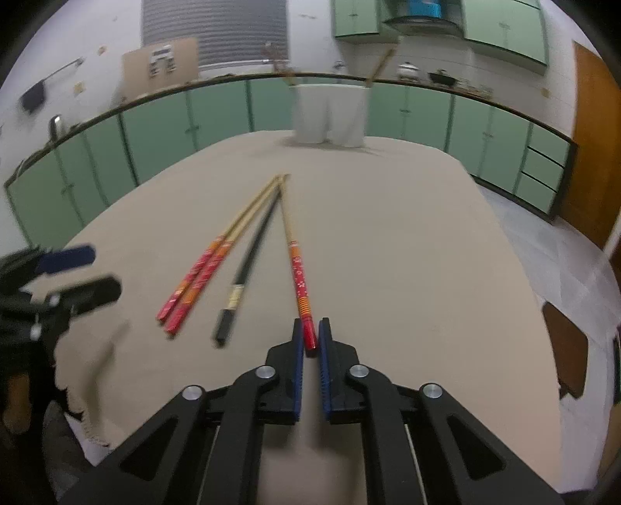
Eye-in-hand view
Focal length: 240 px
range to the lone red chopstick seen at (296, 268): 16 centimeters
range to the spot at pixel (111, 250): 20 centimeters
range to the spot at pixel (462, 153): 165 centimeters
range to the spot at pixel (262, 258): 18 centimeters
